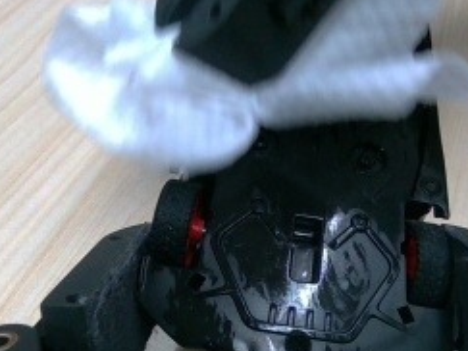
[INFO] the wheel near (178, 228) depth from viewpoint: 8 centimeters
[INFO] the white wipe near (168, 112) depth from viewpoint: 9 centimeters
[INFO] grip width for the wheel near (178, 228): 1 centimeter
